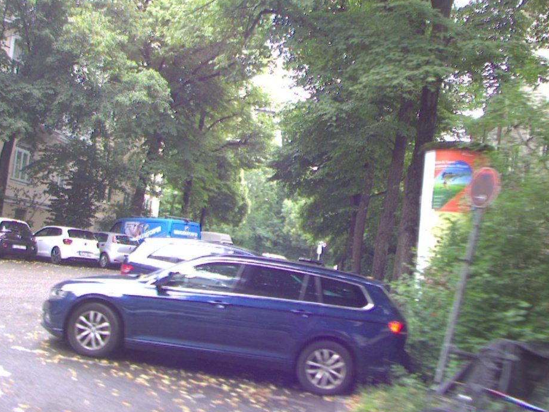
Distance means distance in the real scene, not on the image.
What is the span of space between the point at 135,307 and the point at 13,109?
55.3 ft

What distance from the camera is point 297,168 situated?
124 ft

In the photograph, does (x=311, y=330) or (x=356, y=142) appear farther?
(x=356, y=142)

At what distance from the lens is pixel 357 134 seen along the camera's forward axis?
71.8 ft

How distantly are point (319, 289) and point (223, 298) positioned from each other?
45.3 inches

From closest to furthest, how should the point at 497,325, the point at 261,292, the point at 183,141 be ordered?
the point at 497,325 → the point at 261,292 → the point at 183,141

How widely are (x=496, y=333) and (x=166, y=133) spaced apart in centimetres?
2860

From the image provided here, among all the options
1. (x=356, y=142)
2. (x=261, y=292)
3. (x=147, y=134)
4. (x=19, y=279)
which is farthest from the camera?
(x=147, y=134)

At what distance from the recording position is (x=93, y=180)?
86.0 feet

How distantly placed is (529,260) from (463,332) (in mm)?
1136

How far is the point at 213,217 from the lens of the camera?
55.8 m

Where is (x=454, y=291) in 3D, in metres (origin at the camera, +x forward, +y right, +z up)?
(7.65, 2.34, -1.07)

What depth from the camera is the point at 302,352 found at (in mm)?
7050

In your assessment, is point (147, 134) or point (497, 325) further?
point (147, 134)

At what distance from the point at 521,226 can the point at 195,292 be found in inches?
166

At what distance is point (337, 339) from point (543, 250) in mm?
2611

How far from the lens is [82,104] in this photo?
2157 centimetres

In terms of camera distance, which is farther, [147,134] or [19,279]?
[147,134]

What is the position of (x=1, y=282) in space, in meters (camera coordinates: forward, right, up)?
(12.58, -5.98, -1.61)

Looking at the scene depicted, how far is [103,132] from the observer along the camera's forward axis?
22.8m

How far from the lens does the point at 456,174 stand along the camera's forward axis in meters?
10.2

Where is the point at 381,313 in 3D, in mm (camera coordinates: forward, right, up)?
(6953, 1269, -1228)

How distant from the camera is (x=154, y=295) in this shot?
686 centimetres
